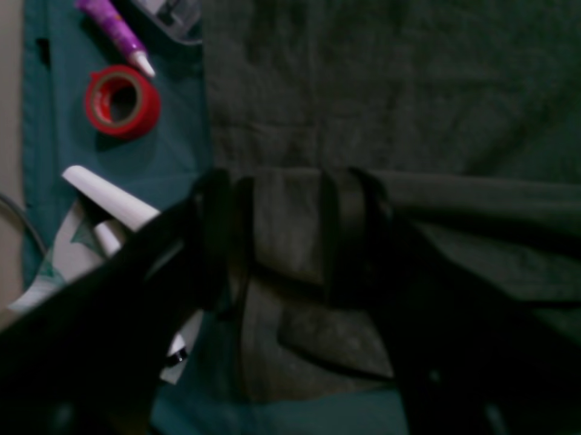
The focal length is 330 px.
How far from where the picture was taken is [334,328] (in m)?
0.191

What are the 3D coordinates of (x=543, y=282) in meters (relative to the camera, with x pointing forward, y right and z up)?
(0.183, 0.141, -0.036)

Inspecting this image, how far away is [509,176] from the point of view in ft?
0.629

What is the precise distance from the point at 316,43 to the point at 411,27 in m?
0.059

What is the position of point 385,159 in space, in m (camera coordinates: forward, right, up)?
(0.203, 0.058, 0.035)

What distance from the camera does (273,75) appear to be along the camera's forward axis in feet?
0.704

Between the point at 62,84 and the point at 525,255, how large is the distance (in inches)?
12.90

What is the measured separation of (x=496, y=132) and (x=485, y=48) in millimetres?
51

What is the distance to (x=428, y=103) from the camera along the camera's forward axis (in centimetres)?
20.1

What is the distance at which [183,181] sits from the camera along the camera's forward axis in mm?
221

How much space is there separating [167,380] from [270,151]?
164 mm

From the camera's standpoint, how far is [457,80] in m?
0.199

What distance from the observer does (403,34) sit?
0.205m

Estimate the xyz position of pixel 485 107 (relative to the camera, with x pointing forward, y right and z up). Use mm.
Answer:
(196, 115, 65)

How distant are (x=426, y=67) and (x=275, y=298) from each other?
169mm

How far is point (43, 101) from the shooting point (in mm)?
242

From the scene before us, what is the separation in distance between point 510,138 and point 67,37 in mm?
309

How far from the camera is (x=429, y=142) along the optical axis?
0.200m
